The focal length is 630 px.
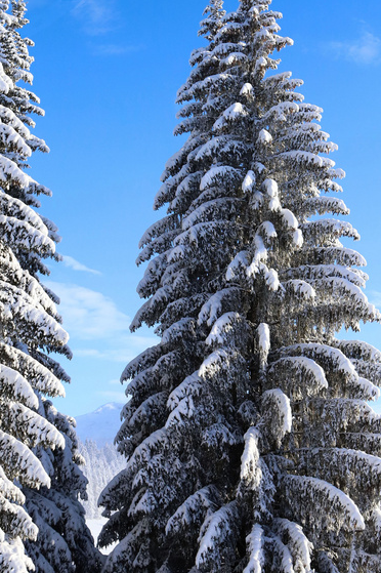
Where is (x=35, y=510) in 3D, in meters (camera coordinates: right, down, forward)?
(-3.60, 5.19, 15.36)

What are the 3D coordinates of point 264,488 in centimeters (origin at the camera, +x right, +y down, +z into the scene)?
(129, 345, 1114)

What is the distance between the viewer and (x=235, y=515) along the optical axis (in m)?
11.2

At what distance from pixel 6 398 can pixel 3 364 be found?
2.67 feet

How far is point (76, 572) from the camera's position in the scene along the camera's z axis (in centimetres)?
1536

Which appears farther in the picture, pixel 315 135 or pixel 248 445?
pixel 315 135

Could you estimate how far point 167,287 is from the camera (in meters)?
13.7

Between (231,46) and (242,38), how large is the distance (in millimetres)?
705

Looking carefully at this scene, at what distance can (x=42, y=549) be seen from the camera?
48.5ft

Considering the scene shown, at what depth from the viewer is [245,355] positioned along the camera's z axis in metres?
12.4

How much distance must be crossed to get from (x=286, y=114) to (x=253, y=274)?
3.87m

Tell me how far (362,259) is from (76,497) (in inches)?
391

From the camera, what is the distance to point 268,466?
37.6 feet

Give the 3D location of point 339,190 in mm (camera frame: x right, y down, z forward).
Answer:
(3313, -2144, 13686)

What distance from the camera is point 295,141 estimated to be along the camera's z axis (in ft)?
44.5

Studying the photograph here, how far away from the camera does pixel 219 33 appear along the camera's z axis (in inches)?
582

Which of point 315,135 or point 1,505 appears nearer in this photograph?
point 1,505

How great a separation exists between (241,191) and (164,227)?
2.72 m

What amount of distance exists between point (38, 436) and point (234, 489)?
12.4 feet

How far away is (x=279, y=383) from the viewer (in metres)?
12.0
